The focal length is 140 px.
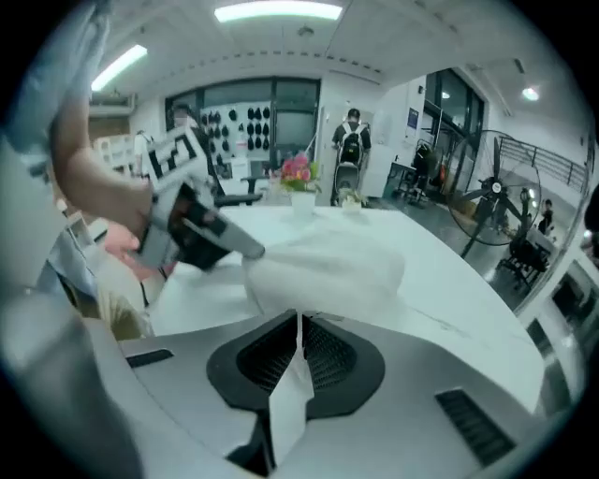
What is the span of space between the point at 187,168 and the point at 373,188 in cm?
308.1

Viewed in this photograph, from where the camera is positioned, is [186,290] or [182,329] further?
[186,290]

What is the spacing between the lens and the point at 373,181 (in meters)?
2.484

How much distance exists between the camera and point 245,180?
1056 mm

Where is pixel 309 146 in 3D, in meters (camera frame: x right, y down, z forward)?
(0.187, -2.014, 2.627)

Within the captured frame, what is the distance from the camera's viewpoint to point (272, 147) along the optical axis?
2.678m

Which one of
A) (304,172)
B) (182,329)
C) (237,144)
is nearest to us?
(182,329)

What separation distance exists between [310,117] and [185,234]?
3456mm

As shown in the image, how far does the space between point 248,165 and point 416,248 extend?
2893 millimetres

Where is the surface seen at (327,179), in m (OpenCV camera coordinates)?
(0.498, -1.180, 2.481)

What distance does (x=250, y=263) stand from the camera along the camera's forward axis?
178mm

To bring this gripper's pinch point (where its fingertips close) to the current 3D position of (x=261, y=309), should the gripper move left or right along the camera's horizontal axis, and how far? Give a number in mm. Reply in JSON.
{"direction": "left", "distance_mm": 41}

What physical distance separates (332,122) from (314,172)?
98.61 inches

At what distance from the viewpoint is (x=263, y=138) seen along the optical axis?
101.57 inches

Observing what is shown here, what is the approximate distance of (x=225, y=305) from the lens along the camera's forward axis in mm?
164

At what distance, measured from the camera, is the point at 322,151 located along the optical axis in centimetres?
221.0

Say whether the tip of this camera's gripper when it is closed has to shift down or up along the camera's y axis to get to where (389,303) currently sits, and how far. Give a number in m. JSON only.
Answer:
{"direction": "down", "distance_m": 0.035}

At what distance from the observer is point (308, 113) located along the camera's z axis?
2.339 meters

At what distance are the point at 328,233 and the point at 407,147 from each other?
12.555 feet

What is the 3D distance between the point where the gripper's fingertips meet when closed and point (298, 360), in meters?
0.081

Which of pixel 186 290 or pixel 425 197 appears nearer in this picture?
pixel 186 290

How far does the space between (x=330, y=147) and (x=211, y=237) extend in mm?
2685

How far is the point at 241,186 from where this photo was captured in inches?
103.94

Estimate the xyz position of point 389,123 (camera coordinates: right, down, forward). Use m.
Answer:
(1.791, -2.394, 2.040)

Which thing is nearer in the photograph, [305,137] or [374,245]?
[374,245]

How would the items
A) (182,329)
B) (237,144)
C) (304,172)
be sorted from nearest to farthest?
(182,329), (304,172), (237,144)

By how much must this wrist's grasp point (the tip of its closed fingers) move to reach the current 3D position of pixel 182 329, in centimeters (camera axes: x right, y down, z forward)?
(-13.6, 5.3, 1.9)
